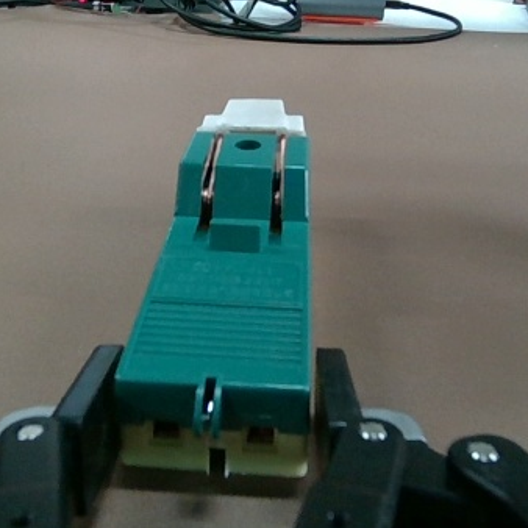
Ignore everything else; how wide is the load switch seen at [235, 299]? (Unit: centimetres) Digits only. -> 4.3
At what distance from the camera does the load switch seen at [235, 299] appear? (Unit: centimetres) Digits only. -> 15.6
